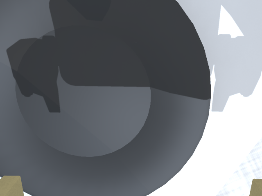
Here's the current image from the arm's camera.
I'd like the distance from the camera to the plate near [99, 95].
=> The plate near [99, 95] sits about 149 millimetres away.
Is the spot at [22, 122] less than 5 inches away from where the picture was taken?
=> no
